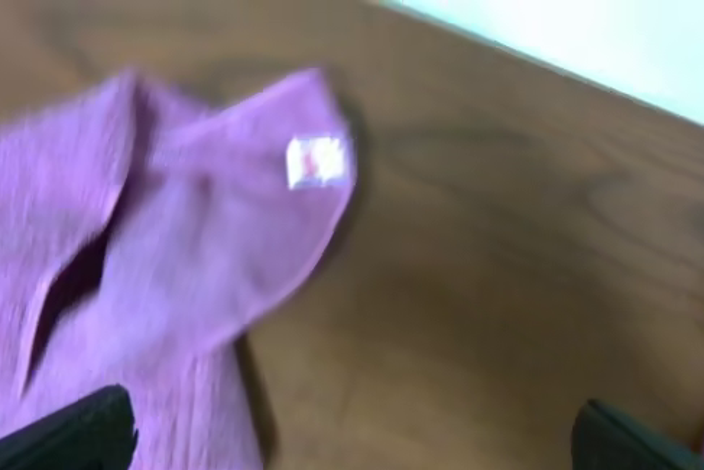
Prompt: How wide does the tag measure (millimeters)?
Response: Something like 36 mm.

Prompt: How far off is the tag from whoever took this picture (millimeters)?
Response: Somewhere near 268 mm.

